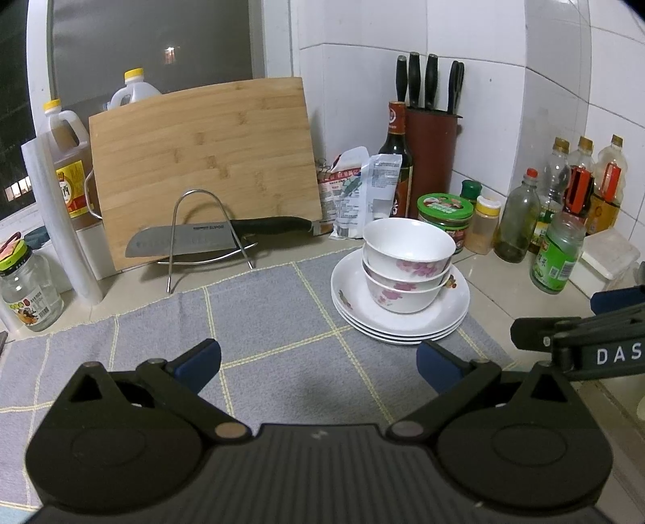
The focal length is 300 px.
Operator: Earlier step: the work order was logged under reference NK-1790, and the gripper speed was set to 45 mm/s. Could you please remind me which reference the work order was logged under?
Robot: NK-1790
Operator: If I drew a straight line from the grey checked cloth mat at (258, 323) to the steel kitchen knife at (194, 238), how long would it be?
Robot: 16 cm
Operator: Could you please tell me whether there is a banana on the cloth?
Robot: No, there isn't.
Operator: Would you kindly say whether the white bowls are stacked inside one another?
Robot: Yes, they are.
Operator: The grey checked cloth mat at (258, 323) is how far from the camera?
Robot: 38 cm
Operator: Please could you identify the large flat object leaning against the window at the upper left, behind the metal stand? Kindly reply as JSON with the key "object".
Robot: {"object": "wooden cutting board"}
